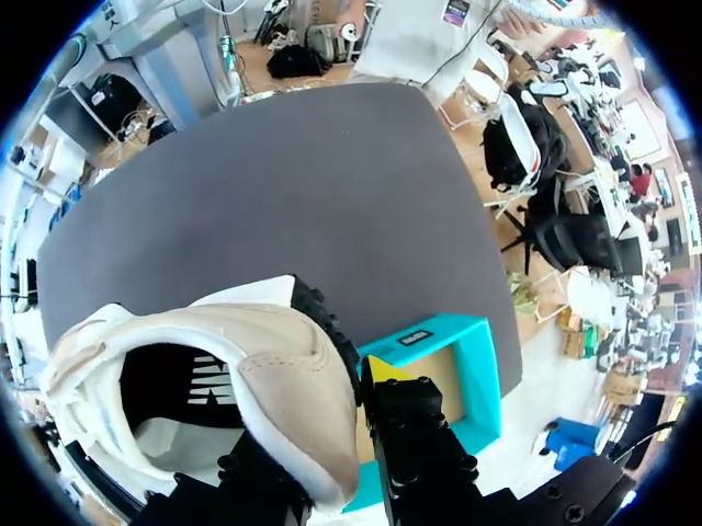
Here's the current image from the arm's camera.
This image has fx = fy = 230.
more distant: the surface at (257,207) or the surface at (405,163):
surface at (405,163)
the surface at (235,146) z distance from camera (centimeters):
43.1
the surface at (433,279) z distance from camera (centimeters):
47.2
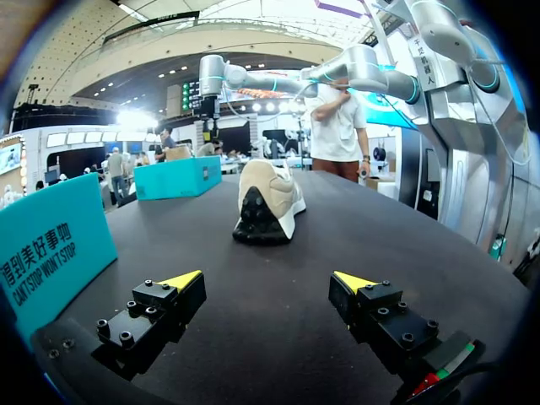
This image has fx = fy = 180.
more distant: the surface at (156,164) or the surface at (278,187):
surface at (156,164)
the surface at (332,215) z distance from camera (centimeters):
36.3
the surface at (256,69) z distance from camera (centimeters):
525.4
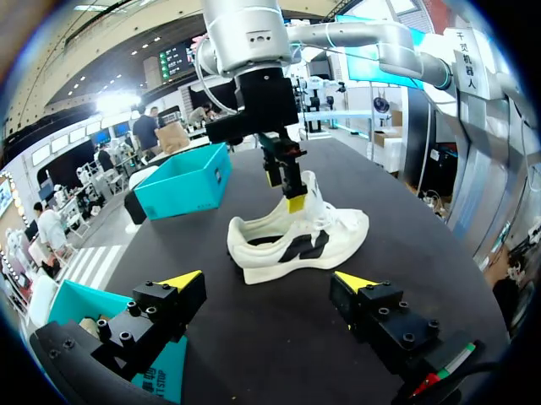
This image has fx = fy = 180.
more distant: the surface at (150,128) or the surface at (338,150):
surface at (150,128)
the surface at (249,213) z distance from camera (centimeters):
51.2
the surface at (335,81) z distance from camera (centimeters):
232.7
